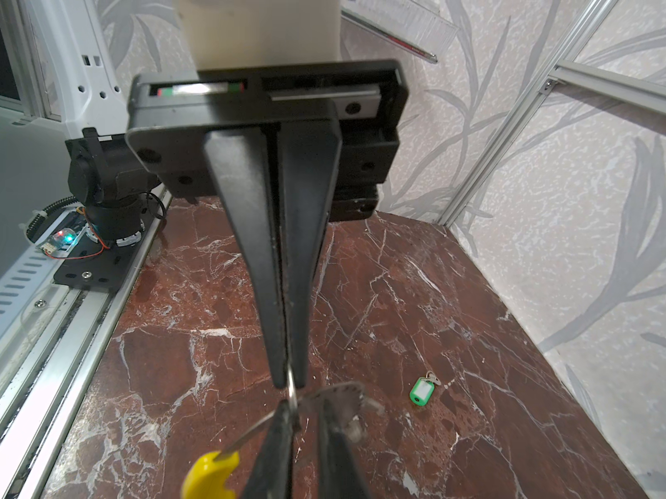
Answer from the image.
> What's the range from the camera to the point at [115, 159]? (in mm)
293
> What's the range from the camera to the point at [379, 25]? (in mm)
502
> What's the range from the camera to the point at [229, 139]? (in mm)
89
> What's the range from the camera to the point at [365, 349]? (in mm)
421
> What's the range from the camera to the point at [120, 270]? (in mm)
339
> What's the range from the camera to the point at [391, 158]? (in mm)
127
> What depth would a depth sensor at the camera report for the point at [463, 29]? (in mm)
612
